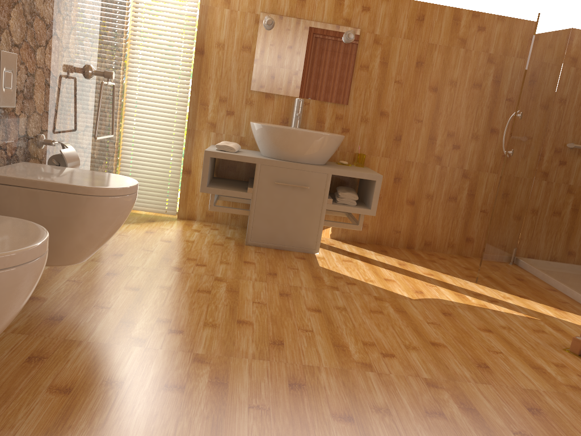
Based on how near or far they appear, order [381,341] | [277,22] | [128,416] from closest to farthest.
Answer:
[128,416] → [381,341] → [277,22]

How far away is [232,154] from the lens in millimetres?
3127

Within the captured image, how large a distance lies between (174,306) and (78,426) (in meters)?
0.85

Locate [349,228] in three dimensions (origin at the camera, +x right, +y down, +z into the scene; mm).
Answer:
(389, 69, 3300)

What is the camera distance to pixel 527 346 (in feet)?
7.51

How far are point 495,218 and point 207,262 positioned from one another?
176 centimetres

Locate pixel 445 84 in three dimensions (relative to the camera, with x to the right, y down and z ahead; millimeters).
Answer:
(1111, -957, 3602)

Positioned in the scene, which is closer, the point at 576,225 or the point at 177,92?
the point at 177,92

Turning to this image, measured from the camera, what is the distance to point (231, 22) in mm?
3430

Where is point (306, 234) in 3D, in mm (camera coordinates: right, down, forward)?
(105, 105, 3263)

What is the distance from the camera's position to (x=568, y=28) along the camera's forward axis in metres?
3.45

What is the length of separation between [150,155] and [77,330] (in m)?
2.00

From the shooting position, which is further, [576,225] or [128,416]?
[576,225]

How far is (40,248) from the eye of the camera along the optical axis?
111 centimetres

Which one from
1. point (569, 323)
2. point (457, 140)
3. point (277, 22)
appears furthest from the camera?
point (457, 140)

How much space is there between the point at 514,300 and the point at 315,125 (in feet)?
5.71

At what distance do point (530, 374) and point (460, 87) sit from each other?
226 cm

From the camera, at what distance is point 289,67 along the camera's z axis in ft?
11.5

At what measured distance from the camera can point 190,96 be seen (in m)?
3.52

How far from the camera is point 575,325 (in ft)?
8.76

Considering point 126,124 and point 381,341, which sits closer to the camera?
point 381,341

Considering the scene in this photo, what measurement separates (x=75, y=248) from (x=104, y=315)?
0.29 metres

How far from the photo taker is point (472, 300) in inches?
111
